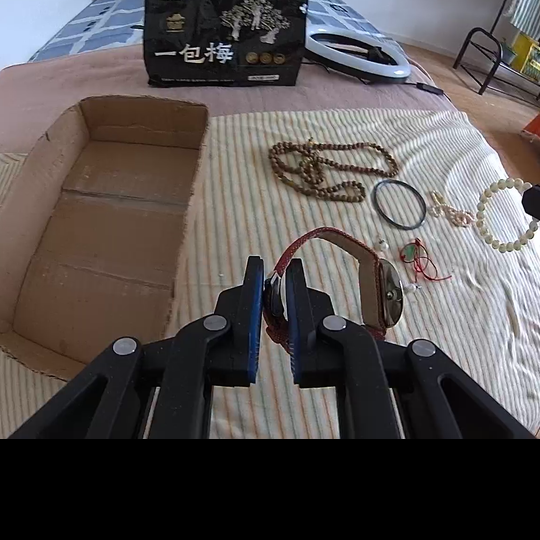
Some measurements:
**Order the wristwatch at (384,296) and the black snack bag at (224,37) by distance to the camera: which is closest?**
wristwatch

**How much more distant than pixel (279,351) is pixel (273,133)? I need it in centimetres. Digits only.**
13.1

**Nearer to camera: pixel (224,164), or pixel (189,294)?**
pixel (189,294)

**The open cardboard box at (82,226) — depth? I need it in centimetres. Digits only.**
23.8

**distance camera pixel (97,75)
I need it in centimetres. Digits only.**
38.5

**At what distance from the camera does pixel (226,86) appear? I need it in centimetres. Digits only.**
40.2

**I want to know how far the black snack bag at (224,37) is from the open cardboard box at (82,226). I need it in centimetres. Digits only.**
30.7

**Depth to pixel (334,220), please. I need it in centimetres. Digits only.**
28.5

